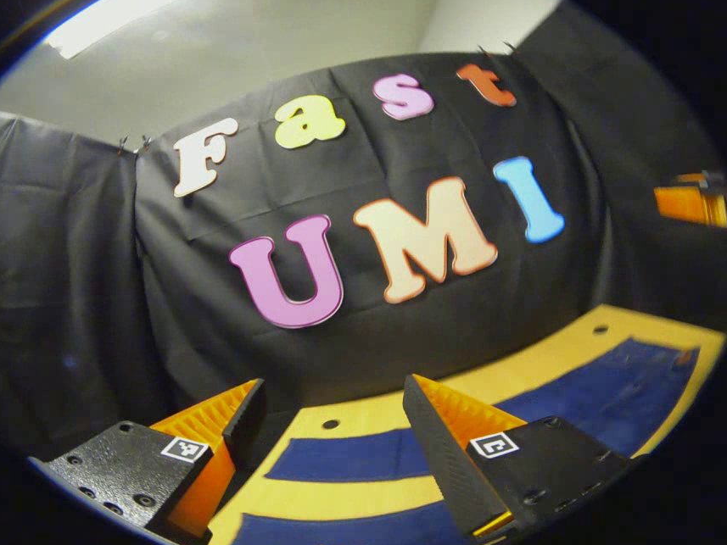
(1) What is the Euclidean distance between the surface at [220, 419] and the surface at [366, 268]? In cm, please. A rough figure will do.
Solution: 69cm
(2) is the surface at [254, 267] more distant from the lens than the surface at [220, 419]
Solution: yep
(3) Taking 200cm as the threshold, is the surface at [366, 268] beyond it from the camera?
Solution: nope
(4) What's the spatial distance between the surface at [350, 373] and the surface at [170, 135]? In cm, please. A rough figure will do.
Solution: 119cm
(5) Give me the range from the camera to the surface at [145, 131]. In cm, please. A rough figure will do.
Solution: 73cm
